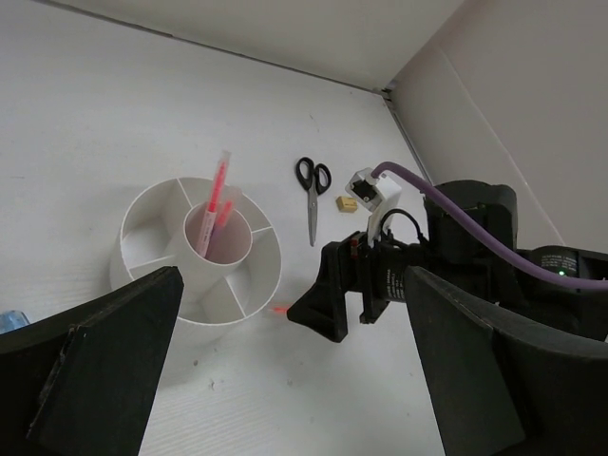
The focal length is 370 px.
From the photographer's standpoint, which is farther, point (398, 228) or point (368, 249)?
point (398, 228)

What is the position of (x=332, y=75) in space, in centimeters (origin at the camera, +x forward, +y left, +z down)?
(80.0, -5.7, -34.1)

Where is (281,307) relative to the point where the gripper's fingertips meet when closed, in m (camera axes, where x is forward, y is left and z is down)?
(0.302, 0.025, 0.073)

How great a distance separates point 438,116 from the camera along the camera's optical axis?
2.759 ft

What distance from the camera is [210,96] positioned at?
56.1 cm

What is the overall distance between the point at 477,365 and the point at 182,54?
24.49 inches

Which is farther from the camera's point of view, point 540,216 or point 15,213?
point 540,216

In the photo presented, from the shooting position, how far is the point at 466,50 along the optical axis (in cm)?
77.8

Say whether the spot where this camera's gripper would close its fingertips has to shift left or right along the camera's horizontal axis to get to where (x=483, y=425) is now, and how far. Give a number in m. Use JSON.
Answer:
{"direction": "right", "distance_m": 0.046}

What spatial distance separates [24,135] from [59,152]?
0.035m

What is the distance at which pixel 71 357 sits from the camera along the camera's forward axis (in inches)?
3.21

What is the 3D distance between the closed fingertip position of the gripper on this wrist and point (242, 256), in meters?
0.172

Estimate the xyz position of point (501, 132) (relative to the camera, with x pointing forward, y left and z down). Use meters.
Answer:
(0.736, -0.388, -0.201)

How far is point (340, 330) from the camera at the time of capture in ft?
1.192

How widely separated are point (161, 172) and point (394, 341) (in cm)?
38.4

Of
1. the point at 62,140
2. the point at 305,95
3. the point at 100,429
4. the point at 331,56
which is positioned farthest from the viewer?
the point at 331,56

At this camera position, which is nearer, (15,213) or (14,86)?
(15,213)

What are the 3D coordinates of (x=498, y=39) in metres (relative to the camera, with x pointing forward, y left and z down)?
(0.726, -0.378, -0.383)

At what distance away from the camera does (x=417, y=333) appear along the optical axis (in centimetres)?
13.5

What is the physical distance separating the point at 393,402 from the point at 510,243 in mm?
289

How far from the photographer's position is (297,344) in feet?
1.437

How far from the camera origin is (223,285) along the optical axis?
32.6 cm

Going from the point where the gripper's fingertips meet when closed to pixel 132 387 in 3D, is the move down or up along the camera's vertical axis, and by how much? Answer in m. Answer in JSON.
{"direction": "down", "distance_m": 0.029}

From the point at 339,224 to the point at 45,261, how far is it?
0.380 meters

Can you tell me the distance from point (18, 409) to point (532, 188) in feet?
2.635

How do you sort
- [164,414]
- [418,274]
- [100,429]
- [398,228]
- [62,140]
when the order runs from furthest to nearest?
[398,228], [62,140], [164,414], [418,274], [100,429]

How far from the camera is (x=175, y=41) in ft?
1.902
